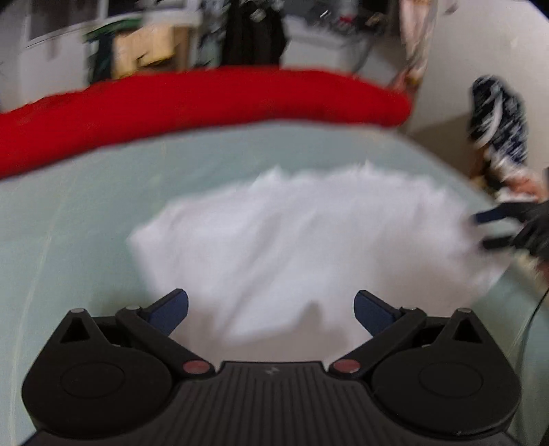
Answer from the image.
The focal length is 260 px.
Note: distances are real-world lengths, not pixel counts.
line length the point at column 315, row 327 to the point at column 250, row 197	17.2 cm
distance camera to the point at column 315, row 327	17.0 cm
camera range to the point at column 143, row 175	33.1 cm
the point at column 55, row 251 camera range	19.6 cm
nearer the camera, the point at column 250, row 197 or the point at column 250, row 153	the point at column 250, row 197
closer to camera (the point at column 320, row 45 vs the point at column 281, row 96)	the point at column 281, row 96
